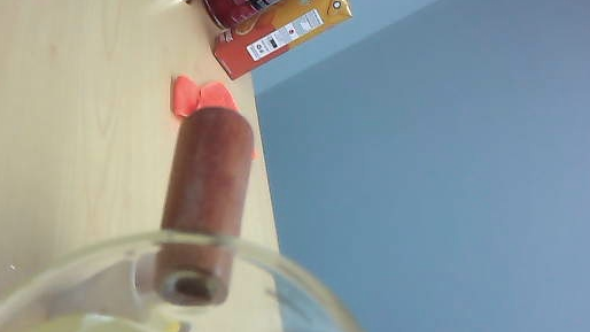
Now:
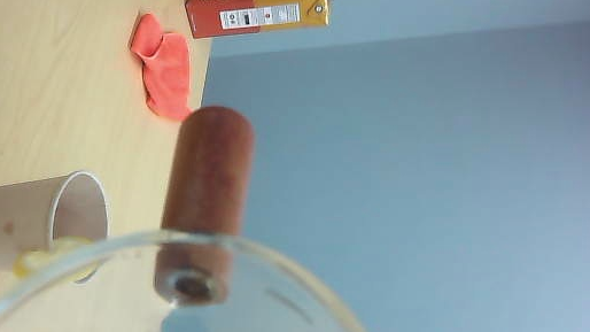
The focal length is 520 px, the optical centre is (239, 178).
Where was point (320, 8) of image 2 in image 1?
[338, 3]
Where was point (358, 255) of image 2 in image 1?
[485, 226]
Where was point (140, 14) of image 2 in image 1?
[173, 78]
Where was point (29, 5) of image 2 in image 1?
[68, 110]
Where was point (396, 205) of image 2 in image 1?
[505, 161]
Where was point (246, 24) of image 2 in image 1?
[274, 48]
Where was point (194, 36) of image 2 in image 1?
[231, 78]
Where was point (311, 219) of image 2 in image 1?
[421, 207]
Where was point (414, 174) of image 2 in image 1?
[513, 123]
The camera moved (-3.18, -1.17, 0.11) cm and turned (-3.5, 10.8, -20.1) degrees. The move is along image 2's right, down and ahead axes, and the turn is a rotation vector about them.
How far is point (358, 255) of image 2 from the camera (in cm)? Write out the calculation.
Match in image 1: (485, 226)
Lens distortion: small
Without the rotation = (485, 226) rotated by (3.5, -10.8, 20.1) degrees = (351, 252)
Parallax in x = 351 - 358 = -7 px, too small to triangulate
Depth by eye ~ 184.3 cm
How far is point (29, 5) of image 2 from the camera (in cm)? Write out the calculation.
Match in image 1: (68, 110)
Lens distortion: small
Without the rotation = (68, 110) rotated by (3.5, -10.8, 20.1) degrees = (-6, -7)
Parallax in x = -6 - 29 = -35 px
Pixels from centre = -6 - 239 = -245 px
Depth = (focal length * move right - pixels from centre * move ahead) / parallax = (520 * (-3.18) - (-245) * 0.11) / (-35) = (-1653.6 - (-26.95)) / (-35) = -1626.65 / (-35) = 46.5 cm
